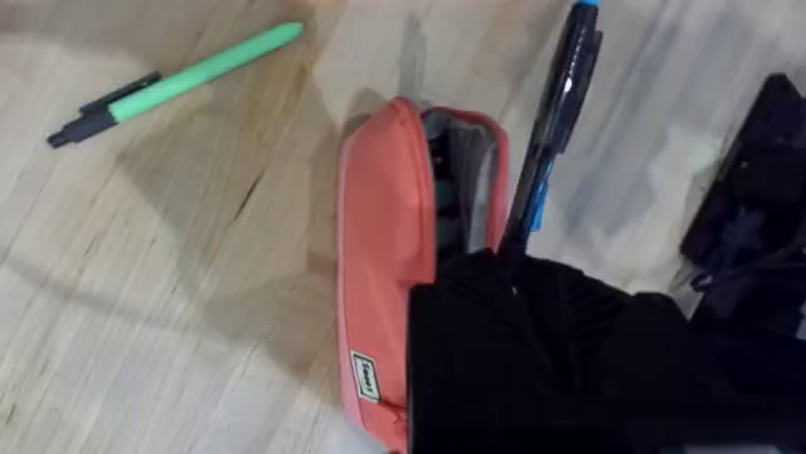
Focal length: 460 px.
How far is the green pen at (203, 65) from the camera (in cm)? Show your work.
Real size ≈ 14.4 cm
Edges: (47, 140), (296, 21)
Apparent size = sqrt((296 - 47)^2 + (140 - 21)^2) = 276 px
Depth = focal length * real size / apparent size = 460 * 14.4 / 276 = 24.0 cm
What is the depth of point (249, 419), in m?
0.31
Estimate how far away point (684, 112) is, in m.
0.41
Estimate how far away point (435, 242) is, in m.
0.23
